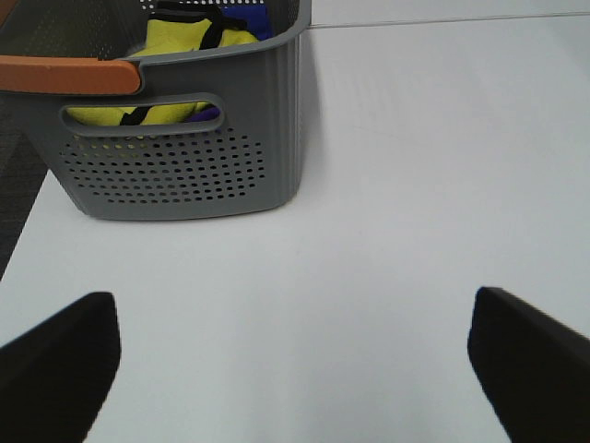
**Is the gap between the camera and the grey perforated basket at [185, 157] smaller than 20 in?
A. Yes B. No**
A

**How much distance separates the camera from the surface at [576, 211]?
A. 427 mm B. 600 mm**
A

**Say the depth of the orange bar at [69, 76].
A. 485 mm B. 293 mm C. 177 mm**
B

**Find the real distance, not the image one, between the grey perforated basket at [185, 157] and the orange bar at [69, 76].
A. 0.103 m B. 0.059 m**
A

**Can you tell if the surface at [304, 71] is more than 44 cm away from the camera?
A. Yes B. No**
A

